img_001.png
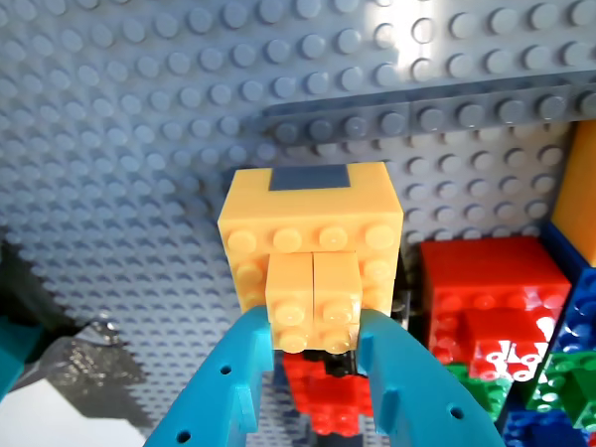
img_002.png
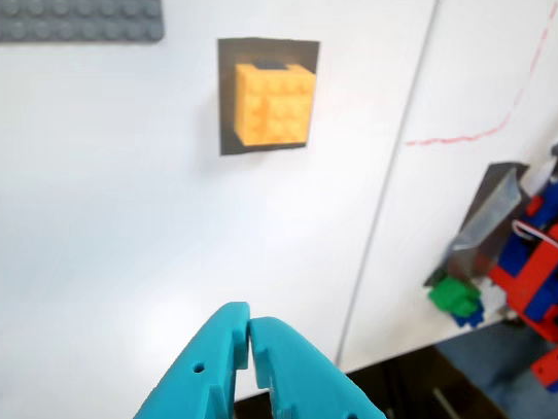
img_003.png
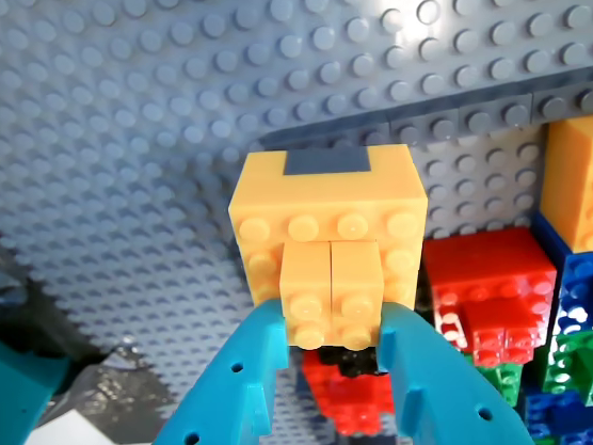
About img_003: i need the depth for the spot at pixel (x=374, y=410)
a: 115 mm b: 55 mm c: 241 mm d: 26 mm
a

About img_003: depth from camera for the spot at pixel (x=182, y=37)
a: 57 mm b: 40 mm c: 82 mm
c

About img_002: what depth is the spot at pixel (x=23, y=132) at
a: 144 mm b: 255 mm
a

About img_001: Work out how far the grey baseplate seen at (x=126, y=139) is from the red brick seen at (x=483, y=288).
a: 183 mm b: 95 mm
b

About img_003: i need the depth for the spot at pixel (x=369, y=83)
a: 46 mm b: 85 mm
b

